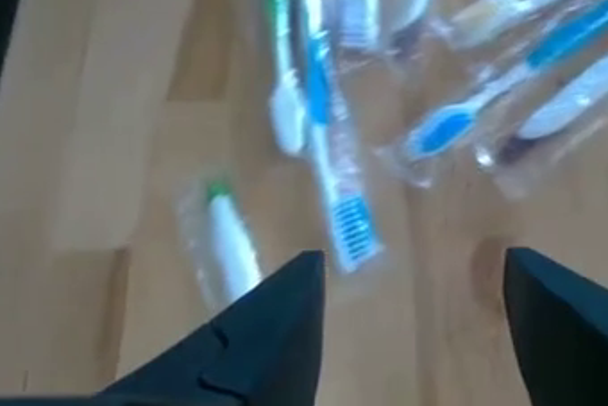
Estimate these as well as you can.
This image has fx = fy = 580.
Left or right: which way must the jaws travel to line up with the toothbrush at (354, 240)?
Left.

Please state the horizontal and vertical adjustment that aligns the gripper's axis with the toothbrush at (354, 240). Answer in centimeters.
Left: 1.7 cm and down: 5.0 cm.

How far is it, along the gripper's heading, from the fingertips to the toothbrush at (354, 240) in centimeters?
Roughly 10.6 cm.

